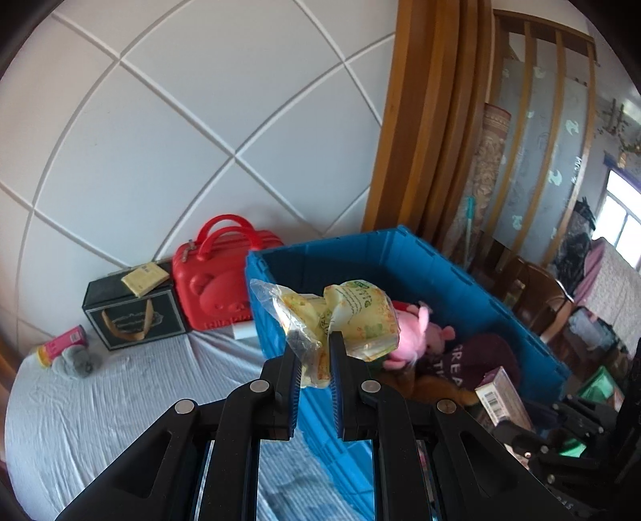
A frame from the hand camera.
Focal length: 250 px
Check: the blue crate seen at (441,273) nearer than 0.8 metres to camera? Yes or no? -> Yes.
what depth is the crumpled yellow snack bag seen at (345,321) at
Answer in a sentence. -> That's 0.129 metres.
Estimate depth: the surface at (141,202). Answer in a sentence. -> The camera is 0.498 metres from the surface at (141,202).
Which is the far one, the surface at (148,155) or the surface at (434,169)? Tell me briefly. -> Farther: the surface at (434,169)
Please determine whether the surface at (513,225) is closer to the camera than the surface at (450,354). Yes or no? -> No.
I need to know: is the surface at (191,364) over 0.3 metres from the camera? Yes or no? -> Yes.
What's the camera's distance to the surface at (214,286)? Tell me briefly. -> Approximately 0.560 metres.
